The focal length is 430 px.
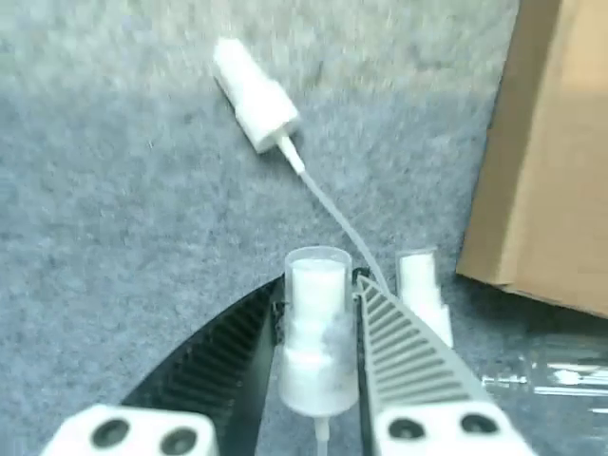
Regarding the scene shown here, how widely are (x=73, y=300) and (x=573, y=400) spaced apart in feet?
0.744

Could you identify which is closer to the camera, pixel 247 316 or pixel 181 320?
pixel 247 316

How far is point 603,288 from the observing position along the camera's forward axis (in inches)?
7.27

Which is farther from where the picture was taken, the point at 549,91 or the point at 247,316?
the point at 549,91

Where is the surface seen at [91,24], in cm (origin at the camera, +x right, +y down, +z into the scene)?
(-9.0, -8.6, 18.3)

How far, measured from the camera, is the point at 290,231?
0.188 m

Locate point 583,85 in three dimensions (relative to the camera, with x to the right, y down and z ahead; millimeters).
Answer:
(116, -59, 177)

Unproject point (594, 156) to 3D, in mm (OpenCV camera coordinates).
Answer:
(122, -30, 180)

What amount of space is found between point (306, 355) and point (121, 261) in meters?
0.105

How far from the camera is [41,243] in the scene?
0.192 meters

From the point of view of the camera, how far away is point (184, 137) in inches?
7.34

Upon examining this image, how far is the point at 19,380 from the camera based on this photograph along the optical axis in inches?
7.73

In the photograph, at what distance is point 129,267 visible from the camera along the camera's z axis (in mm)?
192

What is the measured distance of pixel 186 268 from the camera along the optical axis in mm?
191

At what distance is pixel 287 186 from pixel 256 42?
0.203ft

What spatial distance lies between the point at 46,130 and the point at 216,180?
7.7 centimetres

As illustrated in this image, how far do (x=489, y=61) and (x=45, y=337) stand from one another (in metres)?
0.229

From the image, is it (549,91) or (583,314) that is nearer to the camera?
(549,91)

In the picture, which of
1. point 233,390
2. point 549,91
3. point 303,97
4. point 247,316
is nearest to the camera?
point 233,390

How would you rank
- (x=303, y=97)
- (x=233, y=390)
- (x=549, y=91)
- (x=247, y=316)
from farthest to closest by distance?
(x=303, y=97), (x=549, y=91), (x=247, y=316), (x=233, y=390)

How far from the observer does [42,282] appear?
0.193 meters

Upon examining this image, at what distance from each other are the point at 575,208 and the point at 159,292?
184 mm

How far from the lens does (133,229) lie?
0.625 ft
